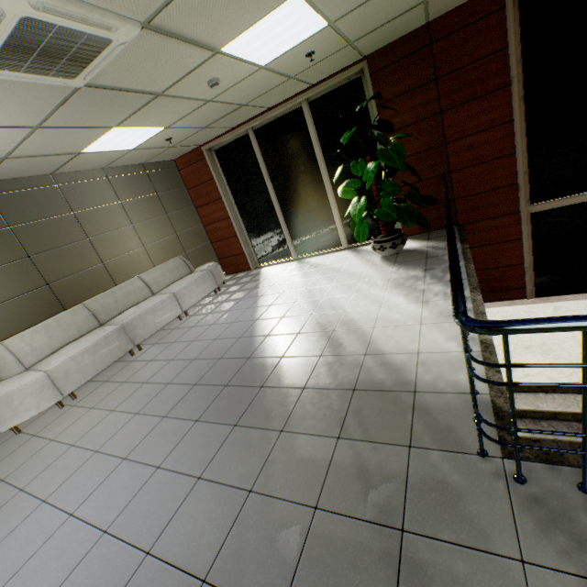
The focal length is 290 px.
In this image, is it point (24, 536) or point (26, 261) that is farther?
point (26, 261)

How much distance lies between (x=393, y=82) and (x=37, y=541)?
7234 millimetres

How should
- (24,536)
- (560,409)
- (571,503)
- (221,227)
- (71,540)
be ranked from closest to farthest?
(571,503) < (71,540) < (24,536) < (560,409) < (221,227)

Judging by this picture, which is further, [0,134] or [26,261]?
[26,261]

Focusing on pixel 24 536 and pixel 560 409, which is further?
pixel 560 409

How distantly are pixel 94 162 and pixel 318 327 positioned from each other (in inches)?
203

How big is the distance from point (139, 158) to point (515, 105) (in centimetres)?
691

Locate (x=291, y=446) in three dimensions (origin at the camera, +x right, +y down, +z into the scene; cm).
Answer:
(-2, 117, 225)

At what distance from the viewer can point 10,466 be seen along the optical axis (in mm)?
3289

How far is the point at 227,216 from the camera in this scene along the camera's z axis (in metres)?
7.69

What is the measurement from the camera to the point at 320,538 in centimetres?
161

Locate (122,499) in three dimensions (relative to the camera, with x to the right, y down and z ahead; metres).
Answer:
(-1.36, 1.63, 2.33)

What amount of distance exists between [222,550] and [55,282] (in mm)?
5173

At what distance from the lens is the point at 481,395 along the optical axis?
2090 mm

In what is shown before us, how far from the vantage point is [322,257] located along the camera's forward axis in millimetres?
6902

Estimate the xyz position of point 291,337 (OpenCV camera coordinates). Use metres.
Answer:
(-0.03, 0.57, 3.84)

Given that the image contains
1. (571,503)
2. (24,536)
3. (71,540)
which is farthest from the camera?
(24,536)

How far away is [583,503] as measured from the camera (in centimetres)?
138

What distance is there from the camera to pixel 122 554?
6.27 feet

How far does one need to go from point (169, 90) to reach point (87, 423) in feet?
13.8

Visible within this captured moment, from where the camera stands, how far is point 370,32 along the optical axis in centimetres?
416

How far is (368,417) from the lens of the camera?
88.4 inches

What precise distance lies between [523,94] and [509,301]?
3611 millimetres
